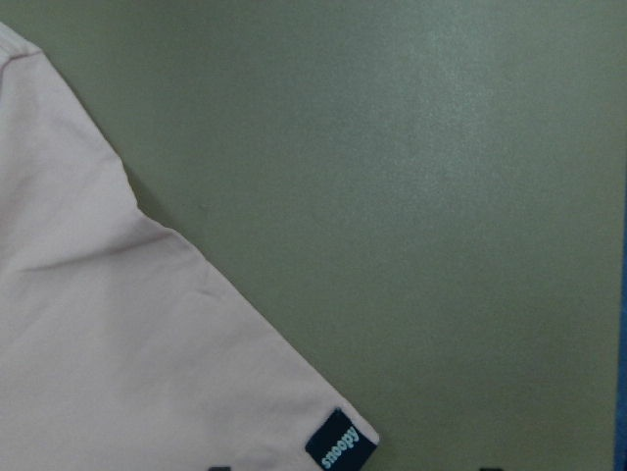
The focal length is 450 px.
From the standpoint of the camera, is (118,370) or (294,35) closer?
(118,370)

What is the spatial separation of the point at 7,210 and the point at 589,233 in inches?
9.23

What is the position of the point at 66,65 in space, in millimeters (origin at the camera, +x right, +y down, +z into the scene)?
(-109, -74, 198)

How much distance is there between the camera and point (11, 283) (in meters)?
0.183

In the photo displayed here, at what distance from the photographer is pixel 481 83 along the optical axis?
0.621 feet

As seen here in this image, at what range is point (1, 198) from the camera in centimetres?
18.6

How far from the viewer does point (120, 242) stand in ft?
0.603

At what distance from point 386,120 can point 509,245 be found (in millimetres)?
71

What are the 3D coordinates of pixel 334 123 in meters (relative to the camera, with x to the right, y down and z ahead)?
(0.008, -0.046, 0.189)

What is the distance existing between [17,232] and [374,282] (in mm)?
147

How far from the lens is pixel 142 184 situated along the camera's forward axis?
18.8cm

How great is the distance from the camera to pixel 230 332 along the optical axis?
0.177 metres

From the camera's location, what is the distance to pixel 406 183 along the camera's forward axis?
0.184m

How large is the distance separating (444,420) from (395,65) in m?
0.143

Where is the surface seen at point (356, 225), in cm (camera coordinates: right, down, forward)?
(1.7, -0.4, 18.2)

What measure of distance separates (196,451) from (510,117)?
18.1cm

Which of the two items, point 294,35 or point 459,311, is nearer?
point 459,311

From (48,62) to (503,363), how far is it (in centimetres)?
22.4

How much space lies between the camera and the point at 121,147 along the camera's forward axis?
0.191 meters

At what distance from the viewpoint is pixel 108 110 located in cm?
19.3
